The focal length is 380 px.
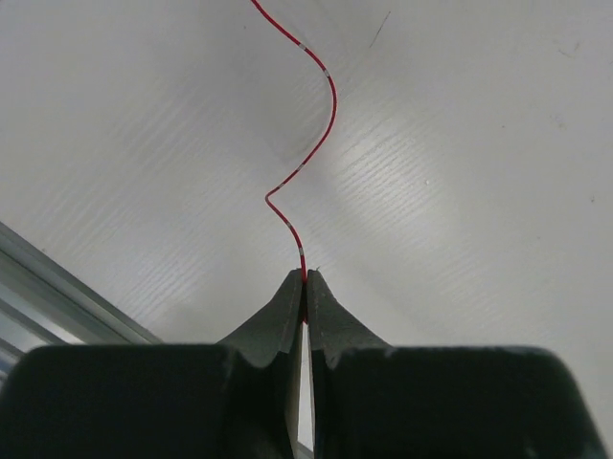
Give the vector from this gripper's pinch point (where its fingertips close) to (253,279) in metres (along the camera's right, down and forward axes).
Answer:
(-0.025, 0.007, 0.082)

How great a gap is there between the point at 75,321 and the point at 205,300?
0.285ft

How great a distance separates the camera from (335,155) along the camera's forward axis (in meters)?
0.193

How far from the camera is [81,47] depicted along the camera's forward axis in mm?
172

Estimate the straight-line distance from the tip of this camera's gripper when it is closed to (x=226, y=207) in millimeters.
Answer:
78

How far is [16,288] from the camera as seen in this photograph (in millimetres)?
239

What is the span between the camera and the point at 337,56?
0.560ft

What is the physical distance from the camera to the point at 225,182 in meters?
0.201

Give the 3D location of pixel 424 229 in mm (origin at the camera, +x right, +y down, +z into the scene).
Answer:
(74, -7, 211)

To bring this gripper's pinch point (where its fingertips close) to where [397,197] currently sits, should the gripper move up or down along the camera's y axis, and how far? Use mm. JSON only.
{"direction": "up", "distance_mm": 41}

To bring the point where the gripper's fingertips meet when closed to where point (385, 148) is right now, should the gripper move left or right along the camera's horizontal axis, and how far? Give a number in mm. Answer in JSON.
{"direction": "right", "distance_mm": 48}

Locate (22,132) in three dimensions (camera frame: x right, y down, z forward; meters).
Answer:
(-0.140, -0.056, 0.192)

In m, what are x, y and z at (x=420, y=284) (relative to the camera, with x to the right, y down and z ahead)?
(0.078, 0.027, 0.229)

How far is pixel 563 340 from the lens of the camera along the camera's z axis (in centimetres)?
24.9

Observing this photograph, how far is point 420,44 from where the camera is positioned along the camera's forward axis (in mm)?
167

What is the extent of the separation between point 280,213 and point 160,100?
0.083 metres

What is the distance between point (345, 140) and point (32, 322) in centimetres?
23.2

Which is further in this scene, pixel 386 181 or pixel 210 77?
pixel 386 181

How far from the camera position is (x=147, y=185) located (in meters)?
0.204

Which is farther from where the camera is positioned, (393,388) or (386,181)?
(386,181)

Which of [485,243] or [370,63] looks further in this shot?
[485,243]

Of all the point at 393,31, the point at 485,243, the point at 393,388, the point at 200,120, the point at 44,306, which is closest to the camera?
the point at 393,388

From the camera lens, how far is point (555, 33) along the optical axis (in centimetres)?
16.3

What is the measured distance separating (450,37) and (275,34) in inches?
3.15

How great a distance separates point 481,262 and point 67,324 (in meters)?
0.266

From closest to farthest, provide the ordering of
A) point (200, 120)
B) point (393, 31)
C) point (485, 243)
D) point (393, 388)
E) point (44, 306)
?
point (393, 388)
point (393, 31)
point (200, 120)
point (485, 243)
point (44, 306)

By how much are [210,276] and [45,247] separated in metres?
0.099
